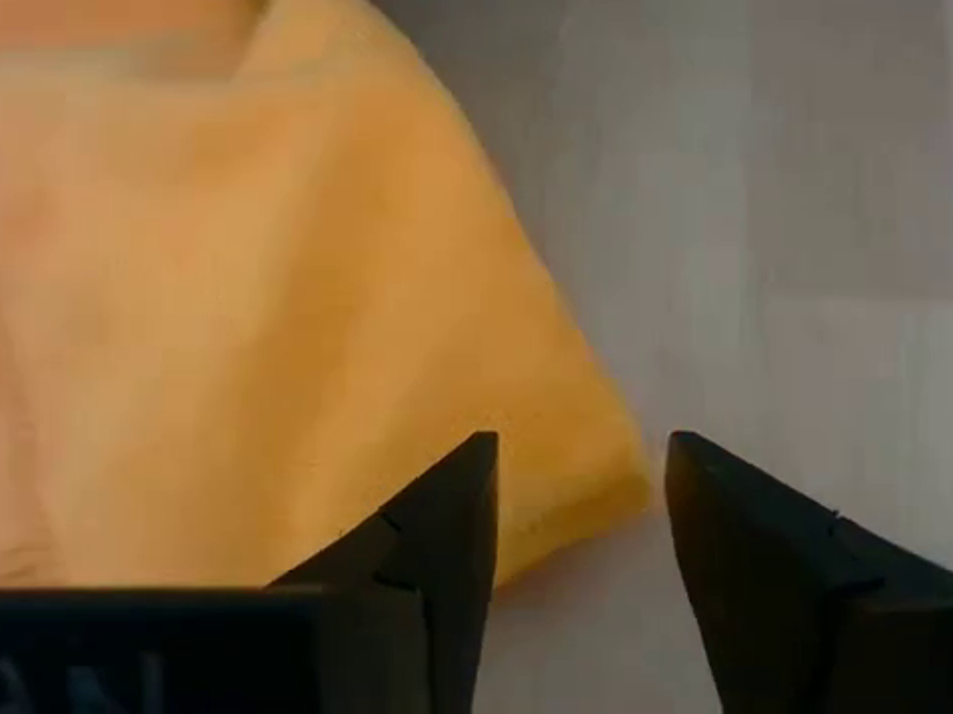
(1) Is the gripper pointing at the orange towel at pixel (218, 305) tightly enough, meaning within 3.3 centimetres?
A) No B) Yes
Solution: A
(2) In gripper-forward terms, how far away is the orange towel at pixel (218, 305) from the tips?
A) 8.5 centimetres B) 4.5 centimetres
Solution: B
